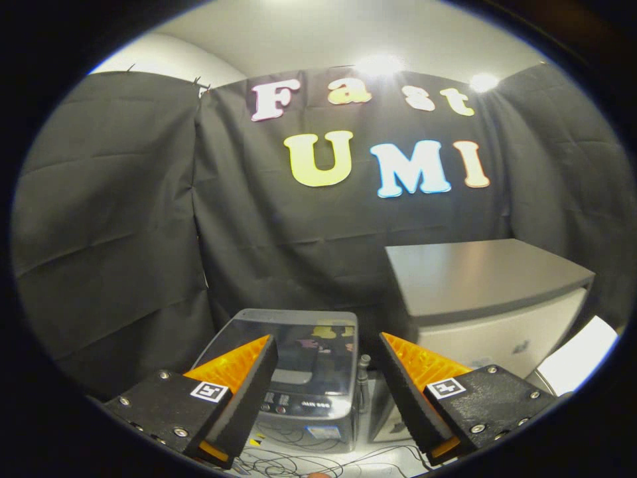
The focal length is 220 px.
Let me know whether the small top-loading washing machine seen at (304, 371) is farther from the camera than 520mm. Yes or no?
no
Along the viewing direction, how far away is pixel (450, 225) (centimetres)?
roughly 91.4cm
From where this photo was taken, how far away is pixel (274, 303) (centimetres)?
roughly 98.8cm
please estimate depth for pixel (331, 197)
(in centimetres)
roughly 98.1cm
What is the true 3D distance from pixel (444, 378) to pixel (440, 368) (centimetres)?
roughly 1.2cm
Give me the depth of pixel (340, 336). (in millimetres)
roughly 480mm
